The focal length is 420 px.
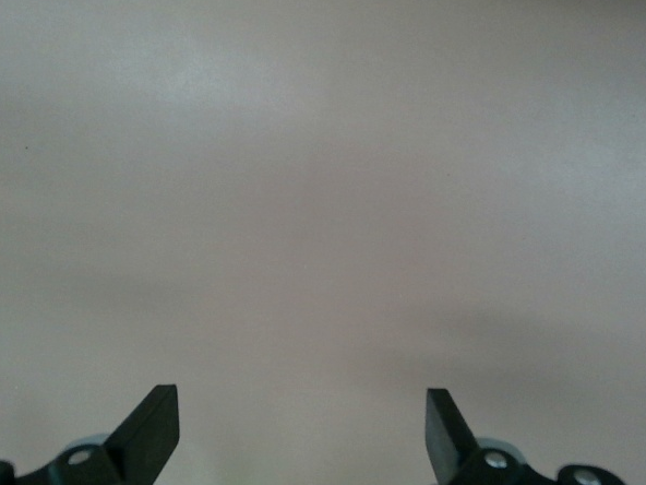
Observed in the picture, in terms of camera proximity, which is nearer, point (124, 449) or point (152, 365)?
point (124, 449)

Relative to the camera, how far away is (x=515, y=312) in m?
0.557

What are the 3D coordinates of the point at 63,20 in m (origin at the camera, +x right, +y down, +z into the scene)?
(-0.329, -0.282, 0.540)

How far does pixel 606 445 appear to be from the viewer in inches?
22.62

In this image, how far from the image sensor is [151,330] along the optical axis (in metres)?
0.600

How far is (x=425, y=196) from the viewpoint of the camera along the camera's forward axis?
54.1 cm

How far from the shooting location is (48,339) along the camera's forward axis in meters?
0.613

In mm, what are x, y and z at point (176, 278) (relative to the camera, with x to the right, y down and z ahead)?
(-202, 49, 585)

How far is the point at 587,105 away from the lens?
50.9 cm

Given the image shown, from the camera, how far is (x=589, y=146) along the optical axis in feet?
1.694

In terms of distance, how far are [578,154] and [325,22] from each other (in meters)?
0.356

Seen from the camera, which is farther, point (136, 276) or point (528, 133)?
point (136, 276)

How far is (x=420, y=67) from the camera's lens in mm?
516

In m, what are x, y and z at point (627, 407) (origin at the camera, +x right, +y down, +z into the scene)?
(0.419, 0.228, 0.565)

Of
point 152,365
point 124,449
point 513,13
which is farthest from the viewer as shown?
point 152,365

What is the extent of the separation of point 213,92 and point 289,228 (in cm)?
20.0

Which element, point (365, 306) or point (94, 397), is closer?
point (365, 306)

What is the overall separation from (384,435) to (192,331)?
0.310 meters

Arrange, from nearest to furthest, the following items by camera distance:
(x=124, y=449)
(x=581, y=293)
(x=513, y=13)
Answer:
(x=124, y=449) → (x=513, y=13) → (x=581, y=293)

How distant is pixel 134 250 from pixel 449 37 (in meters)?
0.493

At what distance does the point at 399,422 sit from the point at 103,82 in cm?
60.8

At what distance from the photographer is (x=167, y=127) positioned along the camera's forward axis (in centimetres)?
55.2

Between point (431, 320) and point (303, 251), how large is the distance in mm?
196
